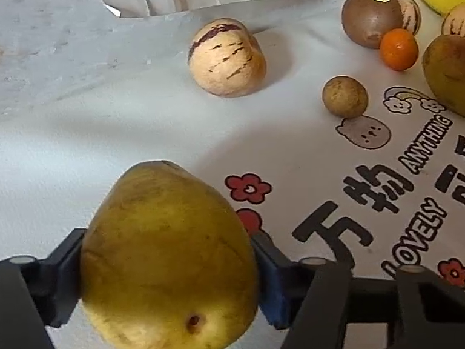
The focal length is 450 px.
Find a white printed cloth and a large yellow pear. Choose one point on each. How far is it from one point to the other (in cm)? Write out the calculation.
White printed cloth: pixel (19, 162), depth ≈ 20.9 cm
Large yellow pear: pixel (168, 265), depth ≈ 10.8 cm
Offset across the image ≈ 7.4 cm
Depth offset = 20.9 - 10.8 = 10.1 cm
Total distance = sqrt(offset across the image^2 + depth offset^2) = sqrt(7.4^2 + 10.1^2) = 12.5 cm
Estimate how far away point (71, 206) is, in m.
0.190
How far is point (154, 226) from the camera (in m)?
0.114
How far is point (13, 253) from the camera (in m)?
0.166
